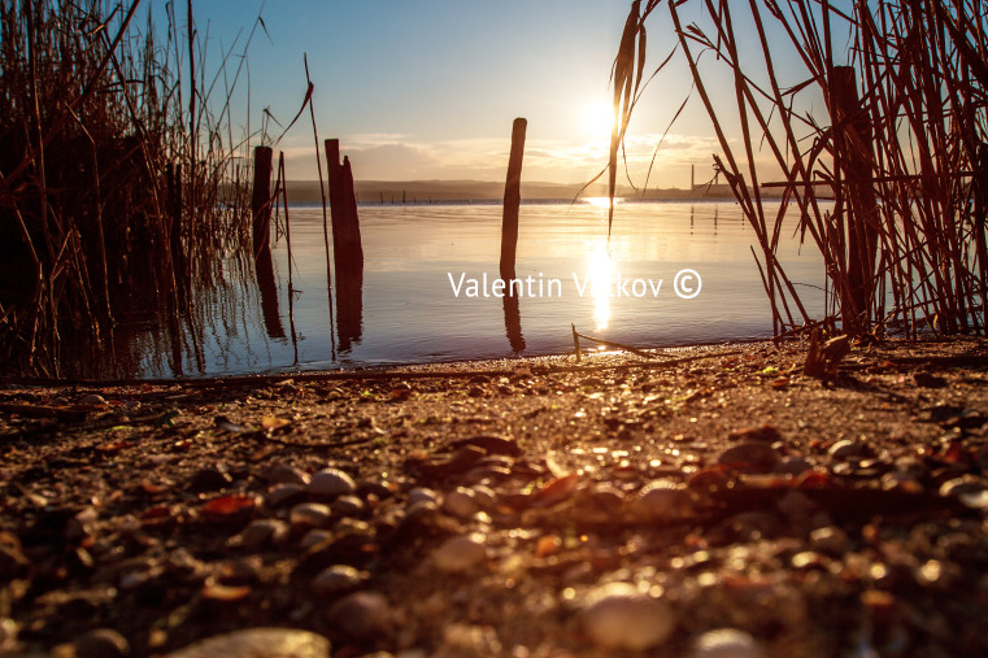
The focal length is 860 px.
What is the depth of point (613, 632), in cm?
165.8
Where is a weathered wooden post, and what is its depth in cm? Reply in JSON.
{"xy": [856, 195], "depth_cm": 333.7}
